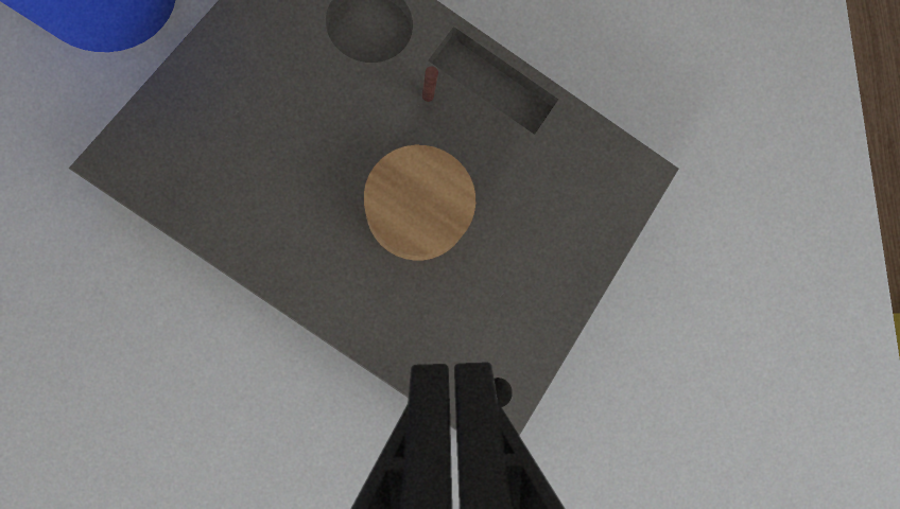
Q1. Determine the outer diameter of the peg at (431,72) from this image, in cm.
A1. 0.4 centimetres

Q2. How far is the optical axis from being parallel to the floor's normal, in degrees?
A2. 11 deg

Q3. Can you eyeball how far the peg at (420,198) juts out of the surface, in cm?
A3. 1.6 centimetres

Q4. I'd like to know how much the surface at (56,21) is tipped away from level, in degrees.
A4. 83 deg

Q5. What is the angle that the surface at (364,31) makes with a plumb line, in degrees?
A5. 90 deg

